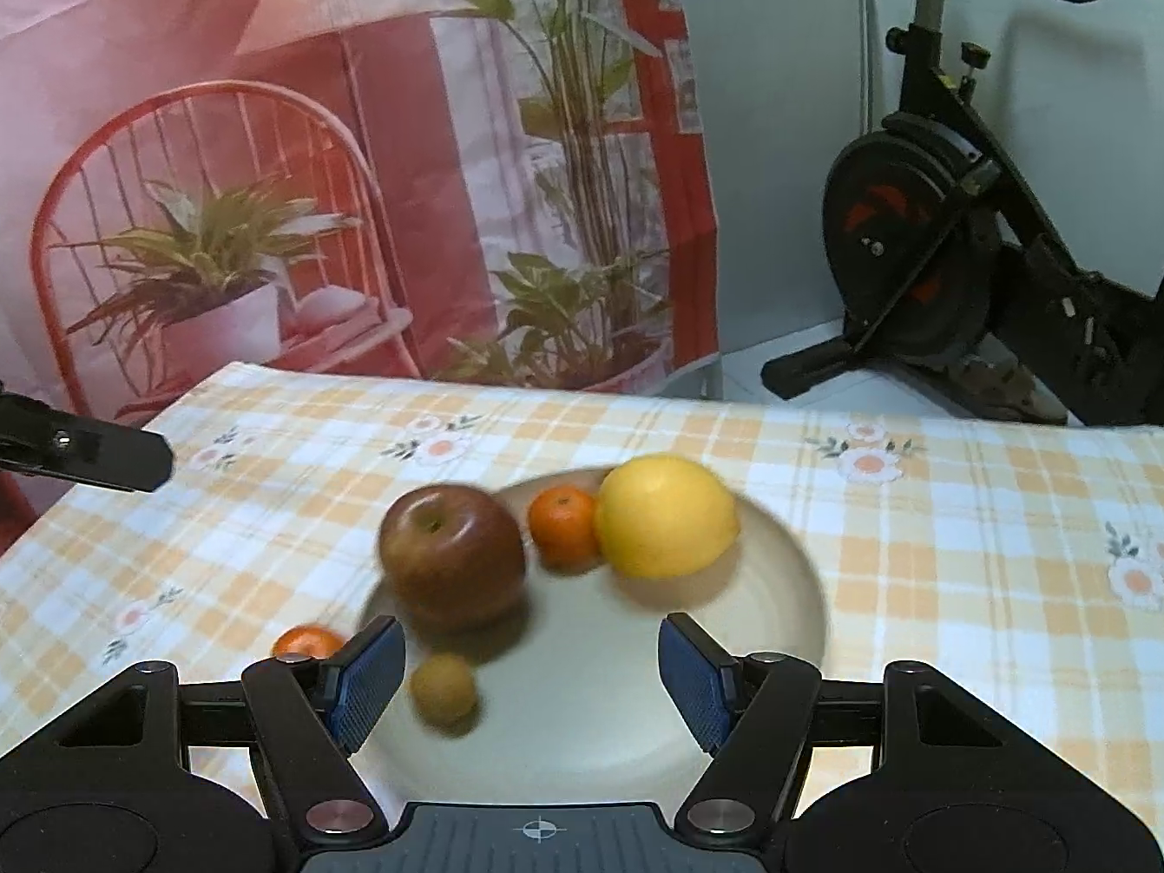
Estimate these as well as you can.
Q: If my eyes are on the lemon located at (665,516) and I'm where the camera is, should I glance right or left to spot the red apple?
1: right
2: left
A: 2
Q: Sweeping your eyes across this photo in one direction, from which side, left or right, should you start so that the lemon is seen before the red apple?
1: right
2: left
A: 1
